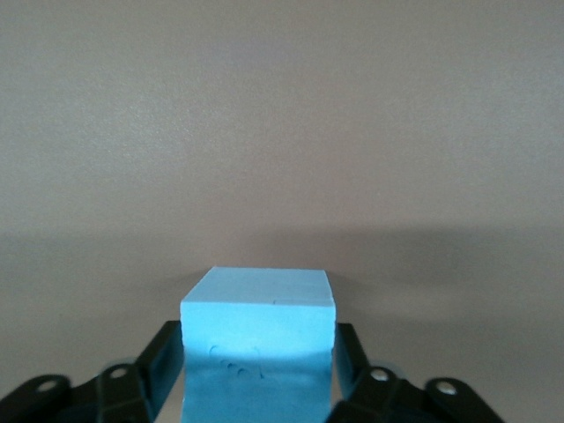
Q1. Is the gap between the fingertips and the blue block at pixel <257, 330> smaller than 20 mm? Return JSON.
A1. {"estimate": false}

